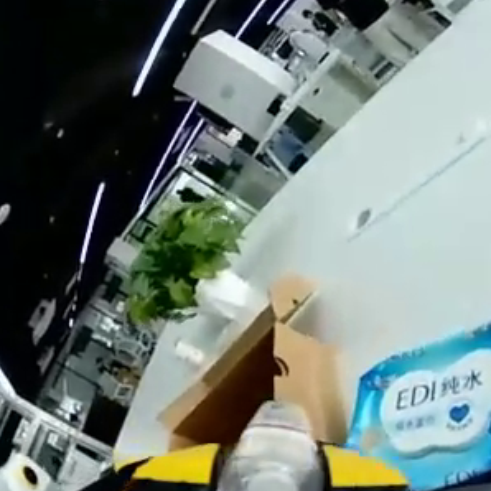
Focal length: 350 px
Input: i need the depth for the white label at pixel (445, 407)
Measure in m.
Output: approx. 0.207 m
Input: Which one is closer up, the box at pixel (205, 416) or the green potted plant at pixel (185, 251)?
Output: the box
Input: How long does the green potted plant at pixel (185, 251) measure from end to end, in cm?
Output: approx. 37.0 cm
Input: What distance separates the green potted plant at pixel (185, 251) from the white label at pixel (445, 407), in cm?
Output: approx. 68.6 cm
